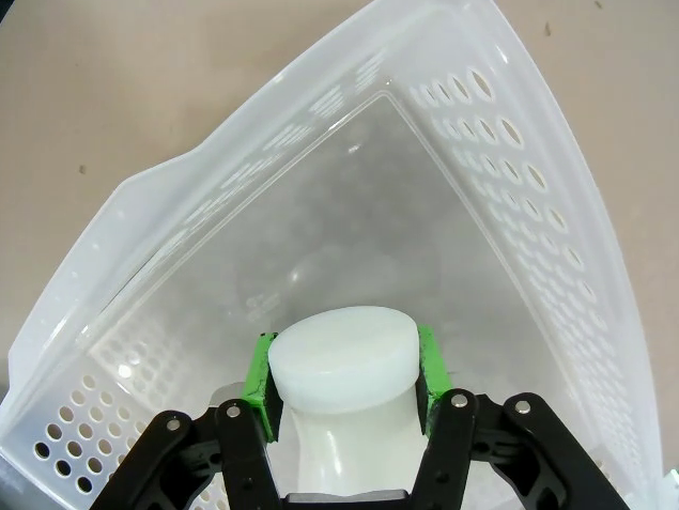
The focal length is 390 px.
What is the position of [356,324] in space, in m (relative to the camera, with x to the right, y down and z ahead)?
(0.006, 0.025, 0.138)

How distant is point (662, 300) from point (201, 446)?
0.769ft

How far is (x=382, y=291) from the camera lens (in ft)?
0.518

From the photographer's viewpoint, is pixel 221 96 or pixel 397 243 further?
pixel 397 243

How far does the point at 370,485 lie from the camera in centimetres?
12.2

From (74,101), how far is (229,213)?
8.5 cm

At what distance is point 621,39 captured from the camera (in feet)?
0.382

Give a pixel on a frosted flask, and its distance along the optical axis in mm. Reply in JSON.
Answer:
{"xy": [341, 362], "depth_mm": 118}

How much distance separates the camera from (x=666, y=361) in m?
0.183

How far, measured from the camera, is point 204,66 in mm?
124

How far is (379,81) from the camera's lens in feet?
0.412

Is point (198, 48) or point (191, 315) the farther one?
point (191, 315)

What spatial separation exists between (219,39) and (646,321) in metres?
0.250

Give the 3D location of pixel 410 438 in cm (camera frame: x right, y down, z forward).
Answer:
(2.5, 6.4, 12.3)

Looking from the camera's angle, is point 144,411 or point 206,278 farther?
point 144,411

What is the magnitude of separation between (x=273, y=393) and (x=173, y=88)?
0.378 feet

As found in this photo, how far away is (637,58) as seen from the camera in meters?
0.119

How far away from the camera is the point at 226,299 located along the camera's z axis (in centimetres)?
15.7
